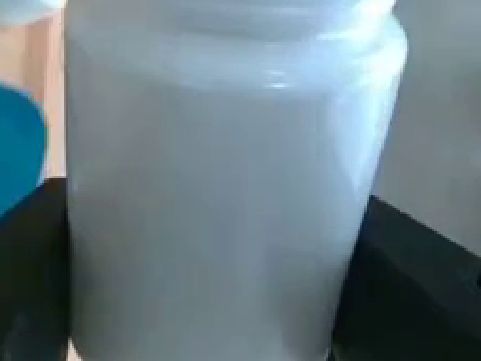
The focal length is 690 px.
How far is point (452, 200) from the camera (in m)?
2.256
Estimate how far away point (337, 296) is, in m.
0.086
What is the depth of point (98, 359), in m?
0.086
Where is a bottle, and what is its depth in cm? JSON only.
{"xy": [238, 37], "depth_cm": 6.2}
